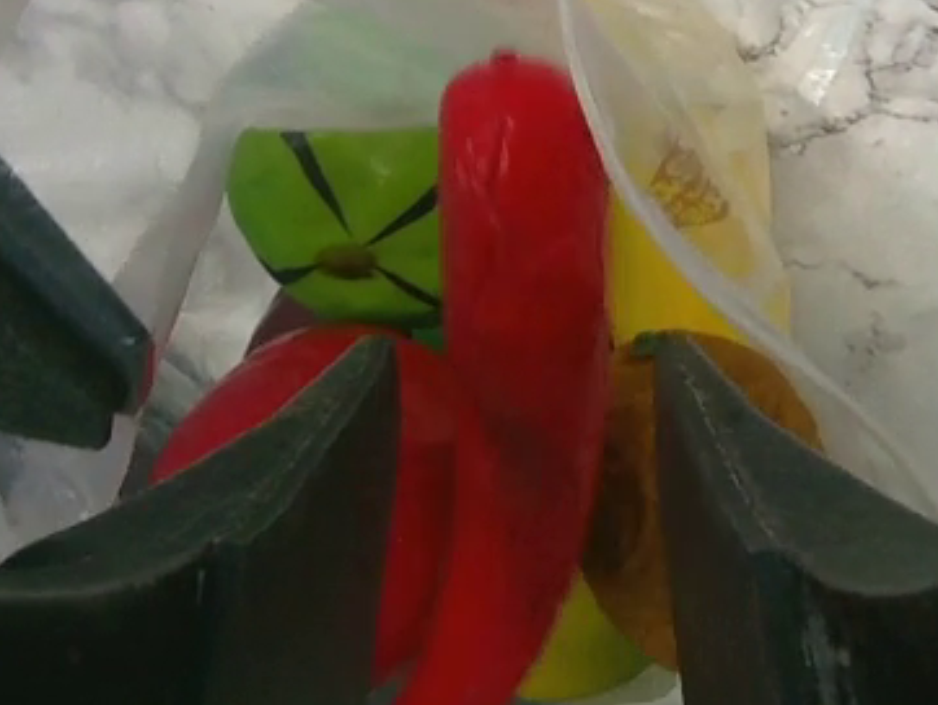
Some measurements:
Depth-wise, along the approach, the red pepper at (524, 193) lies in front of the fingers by 0.5 inches.
